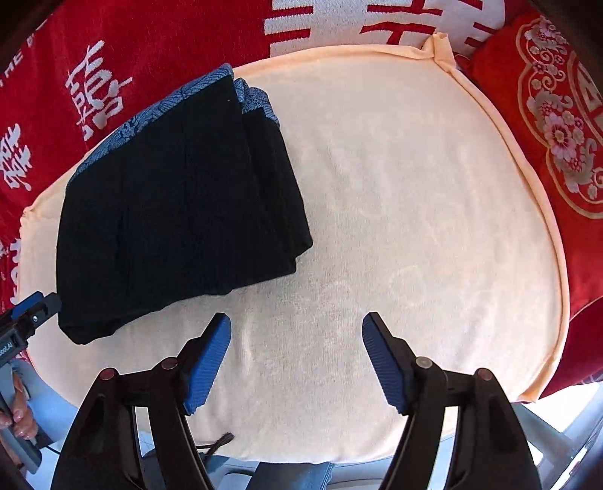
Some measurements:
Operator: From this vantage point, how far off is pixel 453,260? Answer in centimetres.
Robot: 14.2 centimetres
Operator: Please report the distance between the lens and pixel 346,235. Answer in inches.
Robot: 6.3 inches
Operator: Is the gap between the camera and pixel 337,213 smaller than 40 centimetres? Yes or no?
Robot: yes
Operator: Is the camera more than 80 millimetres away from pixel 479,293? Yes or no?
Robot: yes
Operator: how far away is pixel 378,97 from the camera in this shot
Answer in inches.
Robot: 6.9 inches
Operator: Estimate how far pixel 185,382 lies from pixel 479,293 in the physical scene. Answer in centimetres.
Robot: 19.0 centimetres
